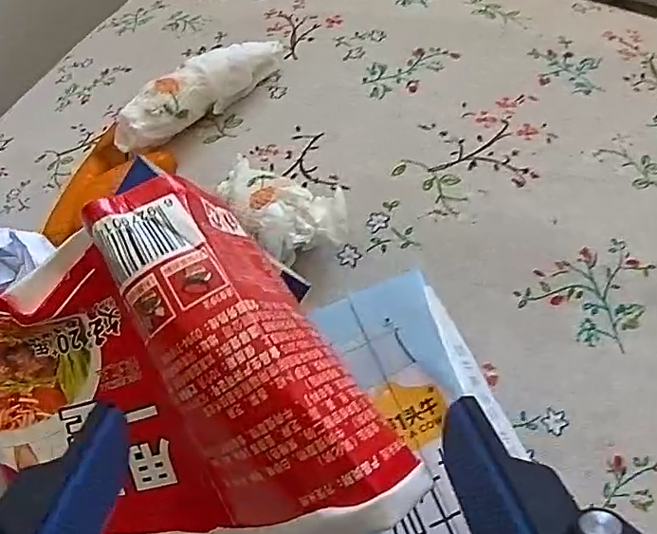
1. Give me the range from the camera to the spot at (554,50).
277 mm
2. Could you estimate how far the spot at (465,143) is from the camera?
251 mm
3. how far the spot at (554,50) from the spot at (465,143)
88 mm
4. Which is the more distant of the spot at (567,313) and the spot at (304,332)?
the spot at (567,313)
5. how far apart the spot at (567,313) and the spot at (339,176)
110 mm
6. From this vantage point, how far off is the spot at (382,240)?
231 mm
